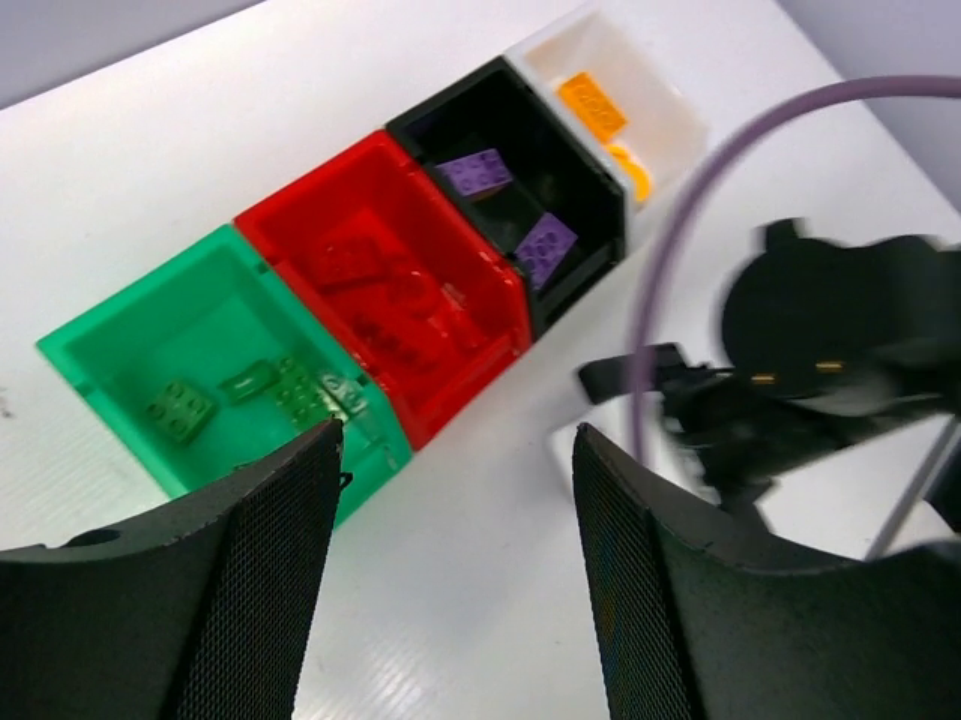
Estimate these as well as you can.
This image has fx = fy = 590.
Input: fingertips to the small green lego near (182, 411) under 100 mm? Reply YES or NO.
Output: NO
